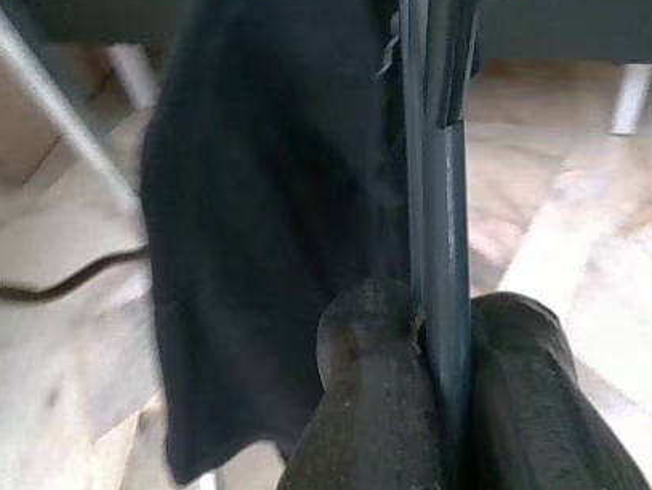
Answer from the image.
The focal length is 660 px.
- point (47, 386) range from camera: 103.1 cm
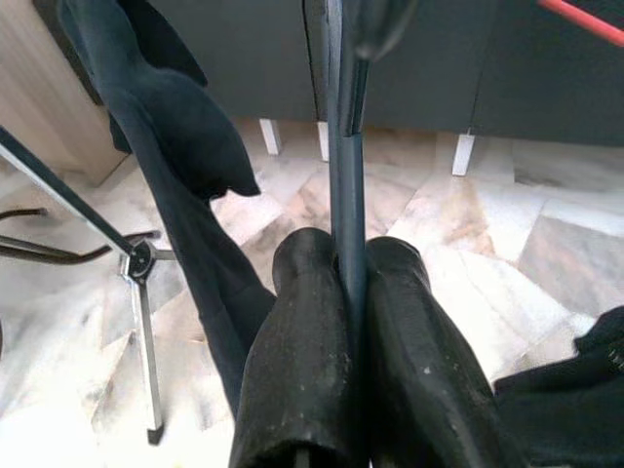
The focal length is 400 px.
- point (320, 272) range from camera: 7.6 cm
